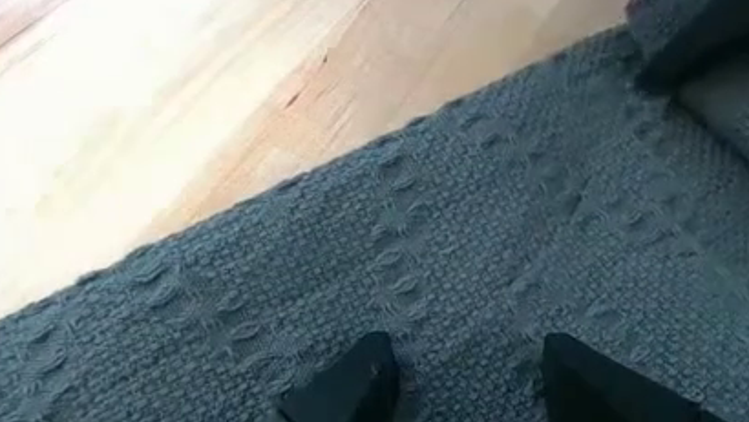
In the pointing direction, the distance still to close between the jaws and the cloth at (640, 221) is 1.3 inches.
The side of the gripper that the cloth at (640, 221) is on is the right.
